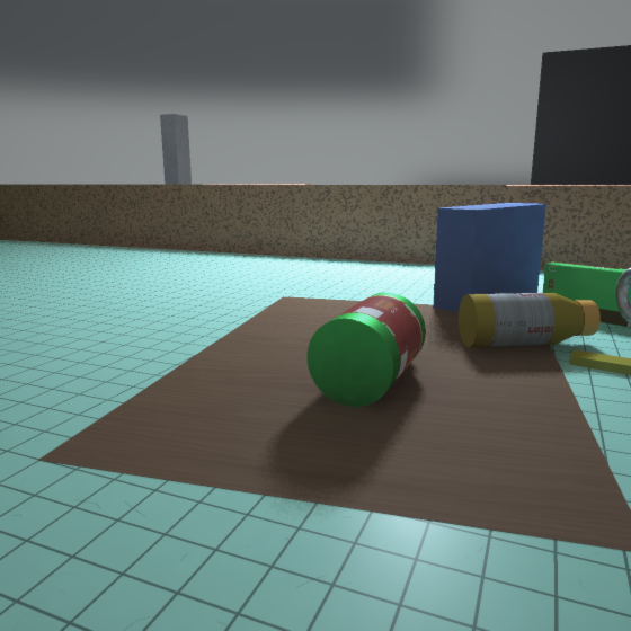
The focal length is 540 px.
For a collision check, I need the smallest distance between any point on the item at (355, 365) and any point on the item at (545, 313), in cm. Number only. 5
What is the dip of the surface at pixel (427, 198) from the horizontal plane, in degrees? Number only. 90
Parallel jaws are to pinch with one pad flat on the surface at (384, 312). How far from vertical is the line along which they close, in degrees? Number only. 25
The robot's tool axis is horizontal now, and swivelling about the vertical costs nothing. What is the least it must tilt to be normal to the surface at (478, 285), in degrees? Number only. 0
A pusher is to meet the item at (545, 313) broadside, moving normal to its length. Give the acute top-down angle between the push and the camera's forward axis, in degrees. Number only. 4
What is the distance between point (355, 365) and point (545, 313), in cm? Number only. 19
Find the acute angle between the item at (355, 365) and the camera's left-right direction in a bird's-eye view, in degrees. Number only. 66
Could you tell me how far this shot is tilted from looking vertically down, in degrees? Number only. 76
